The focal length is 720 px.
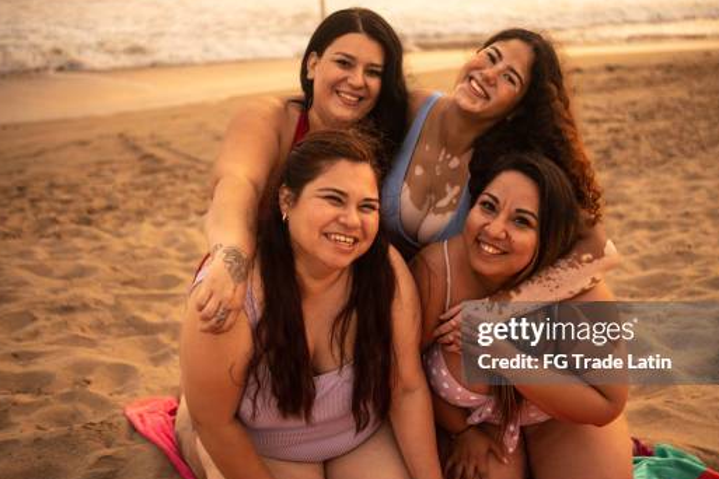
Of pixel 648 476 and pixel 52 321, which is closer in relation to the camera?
pixel 648 476

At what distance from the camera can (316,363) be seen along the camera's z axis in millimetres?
2498

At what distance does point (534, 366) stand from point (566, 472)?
1.88 feet

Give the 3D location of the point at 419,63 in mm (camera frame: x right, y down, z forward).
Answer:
(1125, -3272, 13407)

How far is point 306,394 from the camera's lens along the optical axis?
2429mm

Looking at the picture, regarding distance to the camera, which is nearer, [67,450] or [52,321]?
[67,450]

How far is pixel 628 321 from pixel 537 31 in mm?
2066

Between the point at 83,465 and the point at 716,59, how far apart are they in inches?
493

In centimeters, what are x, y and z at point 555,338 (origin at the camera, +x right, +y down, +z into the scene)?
(75, 38, 272)

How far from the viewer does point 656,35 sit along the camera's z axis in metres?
16.9

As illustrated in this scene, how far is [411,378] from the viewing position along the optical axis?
8.33ft

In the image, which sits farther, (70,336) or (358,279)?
(70,336)

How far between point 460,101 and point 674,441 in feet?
6.18

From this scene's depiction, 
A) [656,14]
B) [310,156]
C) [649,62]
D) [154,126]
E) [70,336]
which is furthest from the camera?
[656,14]

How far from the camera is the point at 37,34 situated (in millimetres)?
14327

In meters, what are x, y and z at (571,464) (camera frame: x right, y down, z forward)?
(0.82, 0.87, 2.75)

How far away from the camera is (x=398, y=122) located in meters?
3.16

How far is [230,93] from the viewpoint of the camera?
1097 centimetres

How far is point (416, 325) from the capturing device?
2538mm

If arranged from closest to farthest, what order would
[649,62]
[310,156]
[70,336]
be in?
[310,156]
[70,336]
[649,62]

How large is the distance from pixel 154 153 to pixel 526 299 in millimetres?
6241

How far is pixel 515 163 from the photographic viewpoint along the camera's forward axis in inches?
103

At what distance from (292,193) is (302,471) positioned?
100 cm
